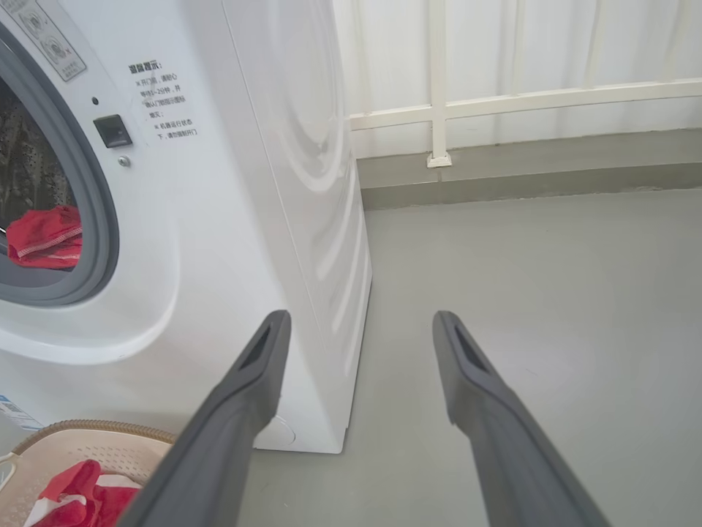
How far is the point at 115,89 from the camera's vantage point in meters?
0.26

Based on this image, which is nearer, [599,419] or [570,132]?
[599,419]

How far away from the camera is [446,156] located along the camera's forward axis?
3.946 feet

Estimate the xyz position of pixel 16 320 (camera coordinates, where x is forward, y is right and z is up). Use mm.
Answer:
(452, -439, -73)

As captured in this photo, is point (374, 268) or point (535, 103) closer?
point (374, 268)

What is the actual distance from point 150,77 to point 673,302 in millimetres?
882

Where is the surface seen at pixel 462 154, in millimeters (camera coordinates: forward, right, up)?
(1251, 377, 368)

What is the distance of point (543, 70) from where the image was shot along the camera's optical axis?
1.09 m

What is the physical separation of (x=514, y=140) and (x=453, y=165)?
0.26 meters

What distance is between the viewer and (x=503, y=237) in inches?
37.23

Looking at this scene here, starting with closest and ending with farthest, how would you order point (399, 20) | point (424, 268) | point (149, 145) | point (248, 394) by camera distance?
point (248, 394) → point (149, 145) → point (424, 268) → point (399, 20)

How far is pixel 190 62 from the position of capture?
229 millimetres

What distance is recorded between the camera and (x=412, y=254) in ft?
3.12

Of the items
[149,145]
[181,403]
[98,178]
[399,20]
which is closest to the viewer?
[149,145]

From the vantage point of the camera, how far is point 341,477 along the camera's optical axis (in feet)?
1.64

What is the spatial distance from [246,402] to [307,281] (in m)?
0.32

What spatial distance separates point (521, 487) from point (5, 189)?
2.452ft

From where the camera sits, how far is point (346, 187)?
24.57 inches

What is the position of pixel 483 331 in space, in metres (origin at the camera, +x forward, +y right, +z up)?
(0.688, 0.257, -0.134)

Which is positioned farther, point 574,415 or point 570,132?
point 570,132

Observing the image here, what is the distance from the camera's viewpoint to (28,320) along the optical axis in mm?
450

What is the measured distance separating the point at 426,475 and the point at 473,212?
2.604ft

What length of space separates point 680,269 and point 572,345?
34.1 cm
